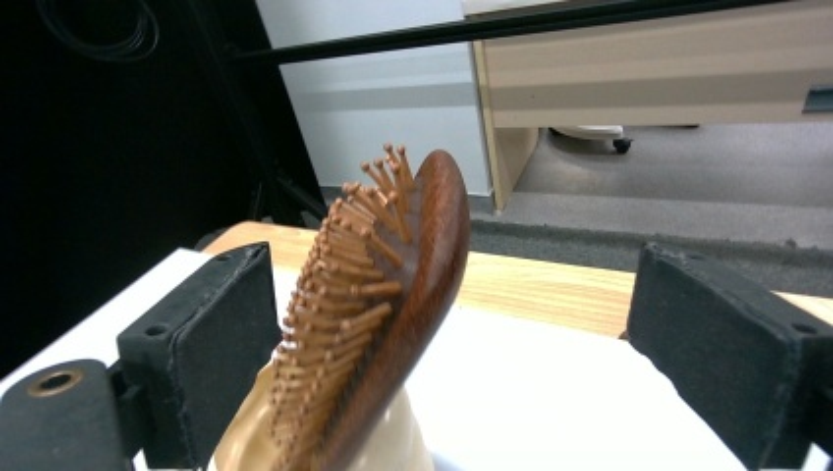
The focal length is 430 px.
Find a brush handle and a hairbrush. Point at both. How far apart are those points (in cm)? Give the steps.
Brush handle: at (443, 220), depth ≈ 11.2 cm
Hairbrush: at (380, 277), depth ≈ 10.6 cm
Offset across the image ≈ 2.1 cm
Depth offset = 11.2 - 10.6 = 0.6 cm
Straight-line distance = √(offset across the image² + depth offset²) = √(2.1² + 0.6²) = 2.2 cm
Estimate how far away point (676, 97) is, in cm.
112.5
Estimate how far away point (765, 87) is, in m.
1.030
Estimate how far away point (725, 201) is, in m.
1.360
